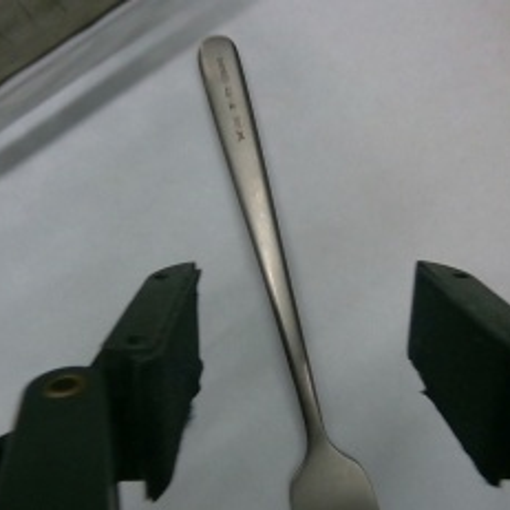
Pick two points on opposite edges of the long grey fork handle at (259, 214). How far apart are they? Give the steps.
True span ~ 12.8 cm
Endpoints: (212, 38), (319, 439)
Span in the image = sqrt((319 - 212)**2 + (439 - 38)**2) = 415 px
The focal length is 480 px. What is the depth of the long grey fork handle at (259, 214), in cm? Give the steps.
Depth = focal length * true span / span in the image = 480 * 12.8 / 415 = 14.8 cm
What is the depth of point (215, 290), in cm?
14.2
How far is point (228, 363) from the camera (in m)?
0.139
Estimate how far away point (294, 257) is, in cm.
14.4
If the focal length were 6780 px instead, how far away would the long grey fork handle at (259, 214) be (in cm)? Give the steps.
Depth = focal length * true span / span in the image = 6780 * 12.8 / 415 = 209.1 cm
